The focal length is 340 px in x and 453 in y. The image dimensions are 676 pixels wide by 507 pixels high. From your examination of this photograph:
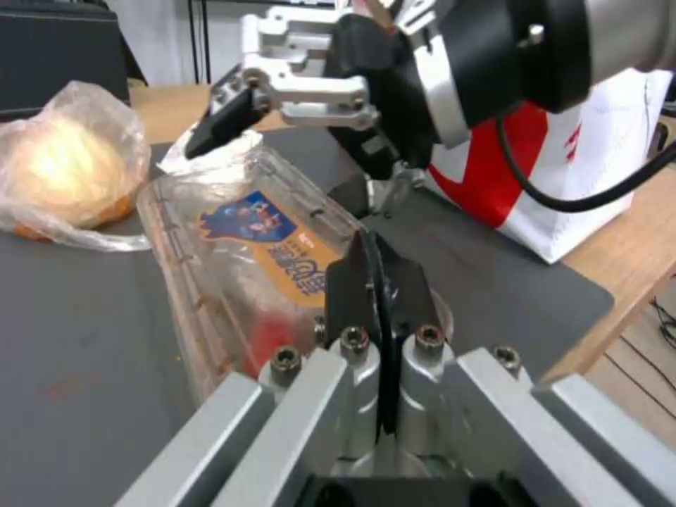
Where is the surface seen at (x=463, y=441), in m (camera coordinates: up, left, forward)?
(-0.033, -0.030, 0.080)

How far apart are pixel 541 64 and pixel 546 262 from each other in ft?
0.61

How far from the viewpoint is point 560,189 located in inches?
10.13

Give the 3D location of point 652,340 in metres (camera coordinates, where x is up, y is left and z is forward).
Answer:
(-0.270, -1.326, 1.423)

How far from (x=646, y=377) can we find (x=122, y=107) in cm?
172.3

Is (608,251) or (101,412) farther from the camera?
(608,251)

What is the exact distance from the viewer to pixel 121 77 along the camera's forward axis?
0.47 m

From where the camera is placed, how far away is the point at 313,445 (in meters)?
0.07

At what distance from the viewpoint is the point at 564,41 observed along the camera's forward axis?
0.411ft

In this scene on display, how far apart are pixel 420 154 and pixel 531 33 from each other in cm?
6.5

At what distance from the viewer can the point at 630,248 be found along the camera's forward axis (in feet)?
1.05

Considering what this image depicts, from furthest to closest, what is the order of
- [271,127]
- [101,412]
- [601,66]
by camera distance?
[271,127], [101,412], [601,66]

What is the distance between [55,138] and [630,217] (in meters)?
0.54

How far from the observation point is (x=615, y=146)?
27.1cm

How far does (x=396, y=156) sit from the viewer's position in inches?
7.51

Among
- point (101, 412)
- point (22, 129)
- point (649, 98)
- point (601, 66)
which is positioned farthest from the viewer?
point (649, 98)

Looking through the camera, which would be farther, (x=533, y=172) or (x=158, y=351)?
(x=533, y=172)

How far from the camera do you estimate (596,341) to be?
0.723 ft

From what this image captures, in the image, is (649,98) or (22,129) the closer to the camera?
(22,129)

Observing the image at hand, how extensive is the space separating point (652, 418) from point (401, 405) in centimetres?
152.4

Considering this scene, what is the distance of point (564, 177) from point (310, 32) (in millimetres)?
211

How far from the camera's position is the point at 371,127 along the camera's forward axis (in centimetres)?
17.2

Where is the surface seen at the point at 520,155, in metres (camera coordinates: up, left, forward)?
(0.058, -0.141, 0.261)
